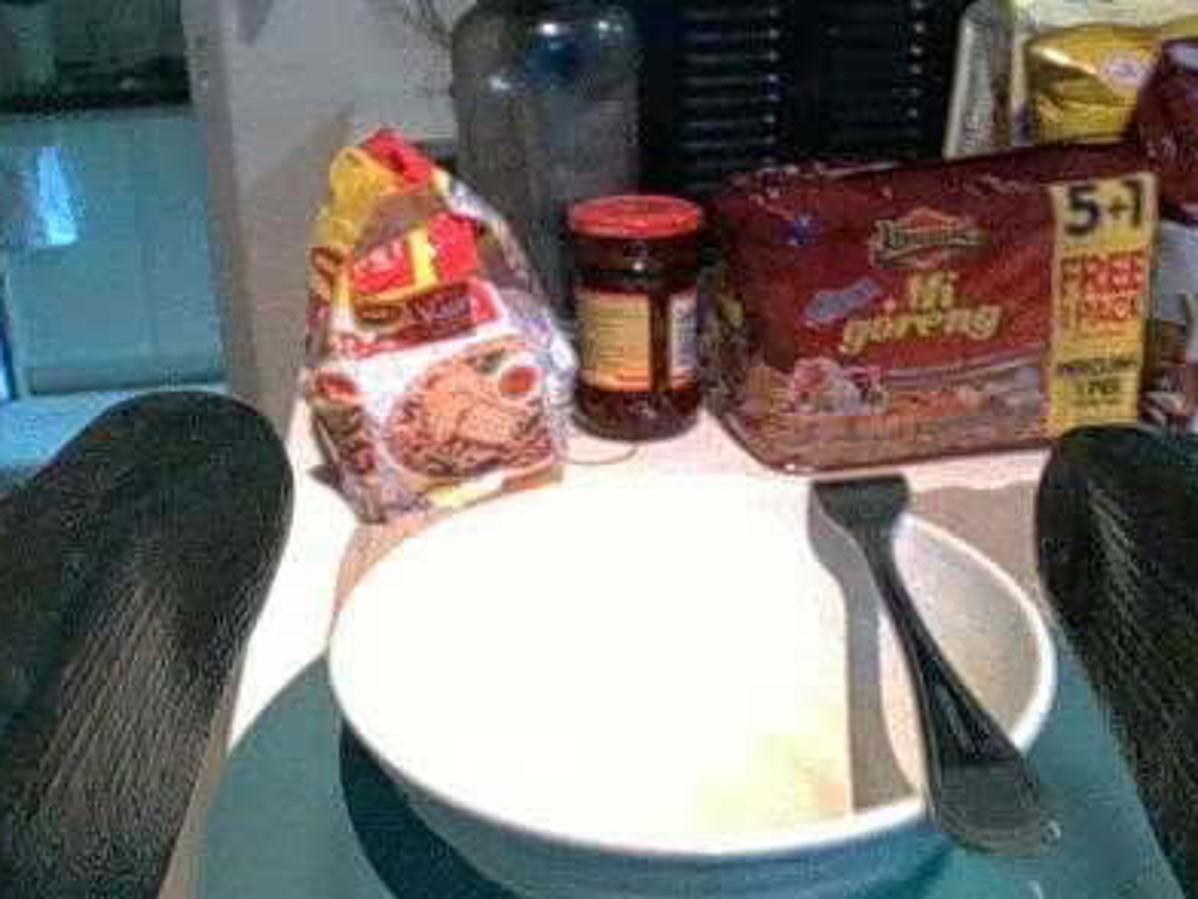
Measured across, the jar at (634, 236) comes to 55 mm.
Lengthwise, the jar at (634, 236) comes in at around 115 mm.
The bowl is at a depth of 344 mm.
